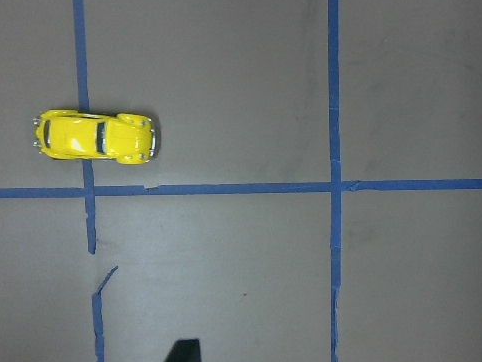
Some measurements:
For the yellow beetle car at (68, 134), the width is 4.0 centimetres.
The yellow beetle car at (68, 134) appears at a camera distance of 42.4 centimetres.
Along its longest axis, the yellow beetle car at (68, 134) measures 10.8 centimetres.
